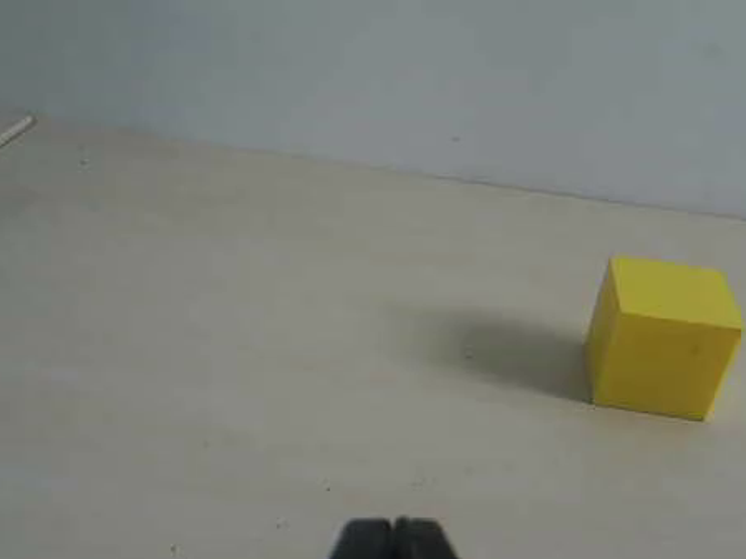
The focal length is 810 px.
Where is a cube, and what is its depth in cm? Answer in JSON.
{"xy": [662, 335], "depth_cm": 40.4}
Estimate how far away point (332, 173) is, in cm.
64.7
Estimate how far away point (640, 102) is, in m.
0.597
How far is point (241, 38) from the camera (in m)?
0.609
